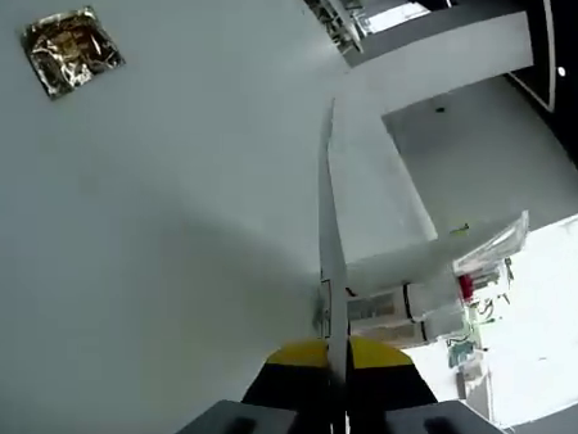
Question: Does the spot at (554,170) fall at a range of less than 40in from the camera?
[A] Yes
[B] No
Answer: B

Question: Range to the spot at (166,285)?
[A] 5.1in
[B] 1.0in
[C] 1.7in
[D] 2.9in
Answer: A

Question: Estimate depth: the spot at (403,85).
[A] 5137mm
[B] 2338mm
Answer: B

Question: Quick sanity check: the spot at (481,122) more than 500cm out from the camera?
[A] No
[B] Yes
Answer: A

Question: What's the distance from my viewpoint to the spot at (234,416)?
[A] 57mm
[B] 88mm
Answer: A

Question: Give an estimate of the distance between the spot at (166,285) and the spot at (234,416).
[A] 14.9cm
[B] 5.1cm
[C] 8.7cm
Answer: C

